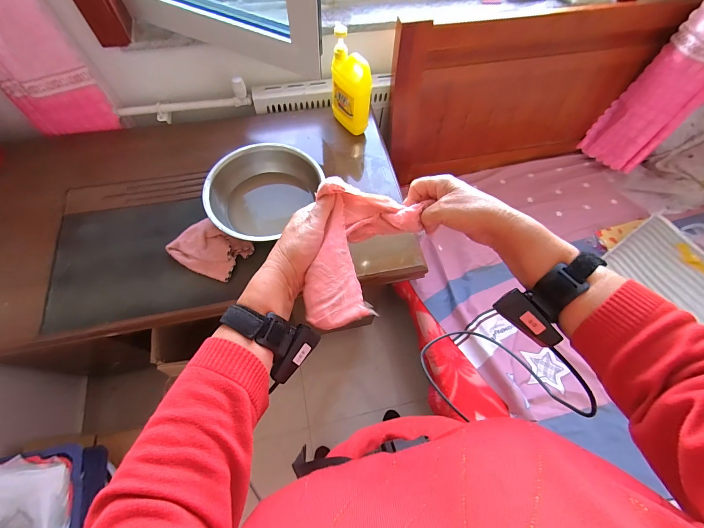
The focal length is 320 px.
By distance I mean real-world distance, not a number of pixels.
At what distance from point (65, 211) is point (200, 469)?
81.4cm

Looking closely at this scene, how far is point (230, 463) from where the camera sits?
26.5cm

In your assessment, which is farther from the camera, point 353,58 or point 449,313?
point 449,313

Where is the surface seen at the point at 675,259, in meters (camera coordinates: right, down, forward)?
(1.077, -0.015, 1.067)

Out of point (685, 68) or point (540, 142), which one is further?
point (540, 142)

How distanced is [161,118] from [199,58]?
7.60 inches

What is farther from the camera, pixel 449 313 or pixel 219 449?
pixel 449 313

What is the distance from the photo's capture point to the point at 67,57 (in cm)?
73.3

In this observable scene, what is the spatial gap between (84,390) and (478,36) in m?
1.754

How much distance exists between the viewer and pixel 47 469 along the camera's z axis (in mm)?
654

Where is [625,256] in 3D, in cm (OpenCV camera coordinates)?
(91.9, -2.5, 107.8)

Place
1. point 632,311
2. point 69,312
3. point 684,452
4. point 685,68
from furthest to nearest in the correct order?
point 685,68 → point 69,312 → point 632,311 → point 684,452

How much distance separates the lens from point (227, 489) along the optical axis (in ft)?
0.848

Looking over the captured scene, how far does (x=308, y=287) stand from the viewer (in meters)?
0.376

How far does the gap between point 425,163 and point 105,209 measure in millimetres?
962

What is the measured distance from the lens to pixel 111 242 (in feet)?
2.348

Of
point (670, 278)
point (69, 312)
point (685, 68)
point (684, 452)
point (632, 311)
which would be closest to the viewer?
point (684, 452)

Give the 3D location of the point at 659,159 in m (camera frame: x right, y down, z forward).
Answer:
(1.173, -0.398, 1.223)

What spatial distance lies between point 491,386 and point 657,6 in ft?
3.749

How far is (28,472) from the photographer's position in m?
0.638

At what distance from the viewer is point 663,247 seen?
3.557ft

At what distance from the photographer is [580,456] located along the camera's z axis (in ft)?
0.881

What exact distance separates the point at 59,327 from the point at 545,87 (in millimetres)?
1468
